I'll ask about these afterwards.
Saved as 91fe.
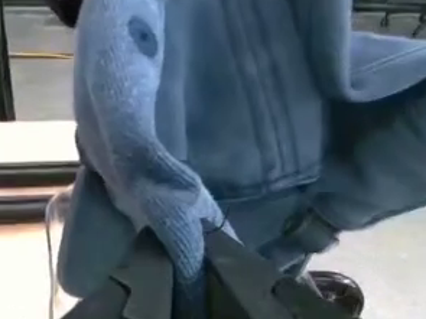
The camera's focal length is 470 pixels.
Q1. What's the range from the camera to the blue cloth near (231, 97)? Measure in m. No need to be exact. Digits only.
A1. 0.13

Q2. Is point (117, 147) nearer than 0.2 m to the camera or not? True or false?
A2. True

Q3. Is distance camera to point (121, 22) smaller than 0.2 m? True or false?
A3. True

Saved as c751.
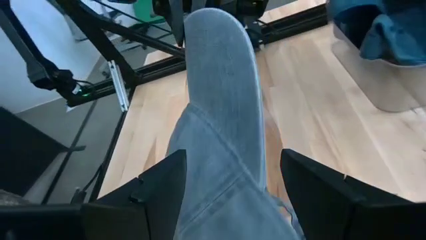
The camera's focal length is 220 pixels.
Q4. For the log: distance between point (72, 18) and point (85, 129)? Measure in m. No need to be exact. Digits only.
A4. 1.81

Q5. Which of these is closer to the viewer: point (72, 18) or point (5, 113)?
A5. point (72, 18)

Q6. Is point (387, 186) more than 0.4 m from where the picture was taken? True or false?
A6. False

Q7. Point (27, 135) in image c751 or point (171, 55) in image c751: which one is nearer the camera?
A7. point (171, 55) in image c751

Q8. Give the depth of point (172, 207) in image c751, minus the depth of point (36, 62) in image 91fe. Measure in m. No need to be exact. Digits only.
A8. -2.24

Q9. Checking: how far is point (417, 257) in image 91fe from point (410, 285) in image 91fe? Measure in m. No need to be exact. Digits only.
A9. 0.16

